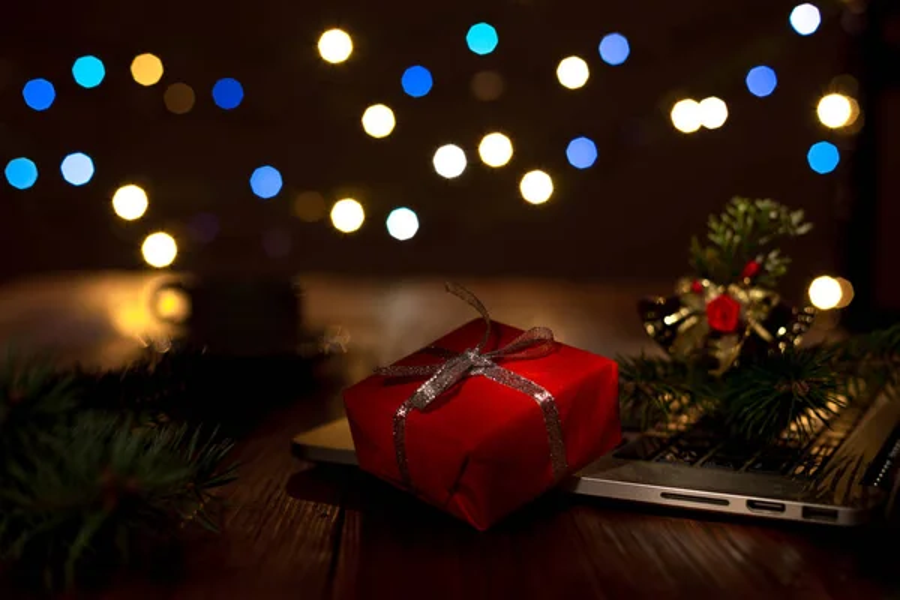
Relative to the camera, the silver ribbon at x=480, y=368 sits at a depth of 0.54 metres.
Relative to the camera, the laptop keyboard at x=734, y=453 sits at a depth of 0.56 metres.
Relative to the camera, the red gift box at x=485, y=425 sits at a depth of 0.51 metres.
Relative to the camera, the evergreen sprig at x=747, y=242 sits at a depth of 0.63 metres.
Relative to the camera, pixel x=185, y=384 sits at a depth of 0.62 metres.
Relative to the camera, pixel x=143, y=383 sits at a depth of 0.60 metres.
